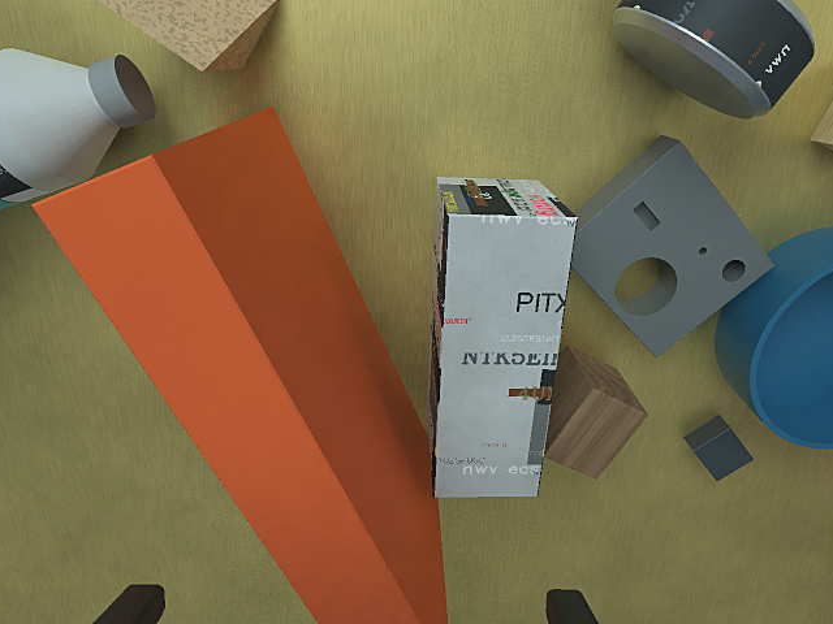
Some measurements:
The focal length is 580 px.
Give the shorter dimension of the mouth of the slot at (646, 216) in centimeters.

0.7

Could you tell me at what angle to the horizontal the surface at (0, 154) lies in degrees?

18

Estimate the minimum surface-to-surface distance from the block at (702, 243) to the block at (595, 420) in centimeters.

2.5

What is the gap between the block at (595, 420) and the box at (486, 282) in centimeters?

0.9

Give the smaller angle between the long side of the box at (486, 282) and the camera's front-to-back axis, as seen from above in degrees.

5

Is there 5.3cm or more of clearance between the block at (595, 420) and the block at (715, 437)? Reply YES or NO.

YES

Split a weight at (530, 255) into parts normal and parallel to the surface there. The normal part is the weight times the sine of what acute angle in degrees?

90

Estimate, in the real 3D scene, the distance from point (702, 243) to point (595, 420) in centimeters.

11.7

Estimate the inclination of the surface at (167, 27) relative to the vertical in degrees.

33

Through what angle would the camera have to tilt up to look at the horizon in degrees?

66

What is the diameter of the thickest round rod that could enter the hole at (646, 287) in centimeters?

3.6

